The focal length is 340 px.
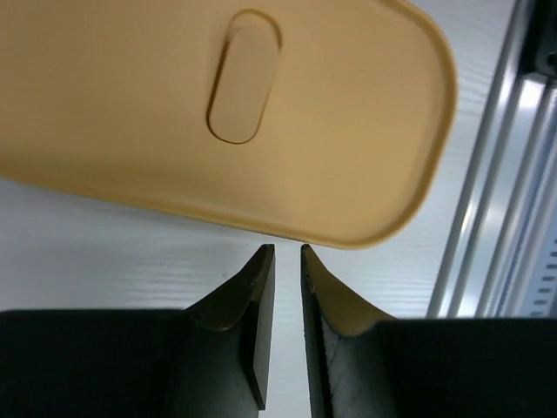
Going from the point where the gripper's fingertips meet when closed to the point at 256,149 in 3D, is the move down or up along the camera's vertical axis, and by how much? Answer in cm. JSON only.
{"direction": "up", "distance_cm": 4.3}

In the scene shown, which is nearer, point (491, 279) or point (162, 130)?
point (162, 130)

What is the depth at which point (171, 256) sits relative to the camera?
0.174 metres

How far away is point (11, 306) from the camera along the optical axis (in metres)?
0.154

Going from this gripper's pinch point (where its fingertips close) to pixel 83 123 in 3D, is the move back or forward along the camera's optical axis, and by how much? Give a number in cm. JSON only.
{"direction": "back", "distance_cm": 3.1}

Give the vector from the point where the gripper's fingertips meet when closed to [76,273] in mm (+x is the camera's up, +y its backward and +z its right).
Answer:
(-11, -11, -99)

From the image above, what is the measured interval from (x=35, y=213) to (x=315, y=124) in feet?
0.422

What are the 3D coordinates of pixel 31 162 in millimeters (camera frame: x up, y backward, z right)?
(16, -115, -86)

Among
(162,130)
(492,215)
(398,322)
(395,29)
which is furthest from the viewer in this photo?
(492,215)

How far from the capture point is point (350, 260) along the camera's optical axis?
0.702 feet

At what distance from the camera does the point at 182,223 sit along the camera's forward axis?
0.172 metres

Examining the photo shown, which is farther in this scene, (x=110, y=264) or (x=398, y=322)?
(x=110, y=264)

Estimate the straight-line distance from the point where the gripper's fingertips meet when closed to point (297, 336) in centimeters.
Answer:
8.9

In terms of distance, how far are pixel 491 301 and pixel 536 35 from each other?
0.195m

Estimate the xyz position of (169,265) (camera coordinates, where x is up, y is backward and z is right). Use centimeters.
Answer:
(-2.9, -17.4, -5.8)

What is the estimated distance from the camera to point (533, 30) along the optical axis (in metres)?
0.218

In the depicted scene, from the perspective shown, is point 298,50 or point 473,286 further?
point 473,286

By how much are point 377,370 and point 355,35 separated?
0.468ft

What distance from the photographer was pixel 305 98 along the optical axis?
138 millimetres

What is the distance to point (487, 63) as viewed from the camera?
0.702 feet

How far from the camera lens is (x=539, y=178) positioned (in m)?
0.255

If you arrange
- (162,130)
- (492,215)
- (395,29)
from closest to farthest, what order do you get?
(162,130) < (395,29) < (492,215)

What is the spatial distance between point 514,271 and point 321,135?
0.748 ft

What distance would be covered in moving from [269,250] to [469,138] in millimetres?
170

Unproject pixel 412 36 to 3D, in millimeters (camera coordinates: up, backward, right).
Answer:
(79, -153, 59)

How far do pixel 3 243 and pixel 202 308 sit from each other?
12.3cm

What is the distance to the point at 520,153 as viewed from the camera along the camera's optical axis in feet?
0.798
